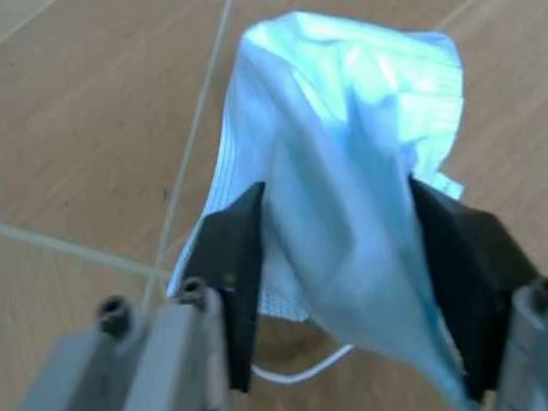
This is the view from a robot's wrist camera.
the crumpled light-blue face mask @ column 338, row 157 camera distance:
125 millimeters
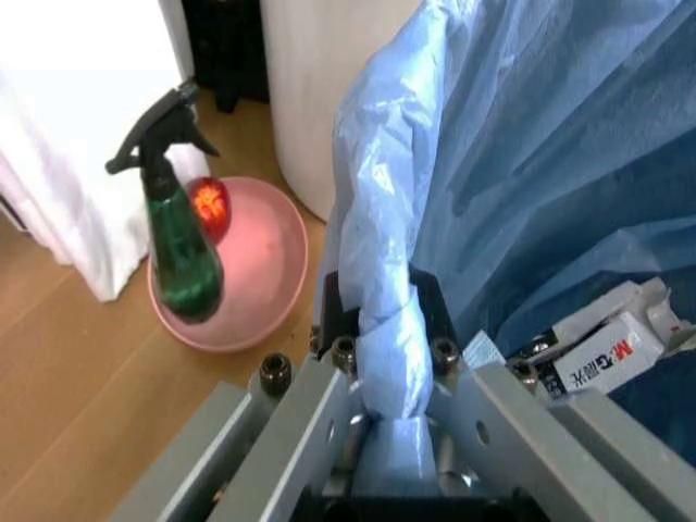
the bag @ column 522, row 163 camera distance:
184 millimeters
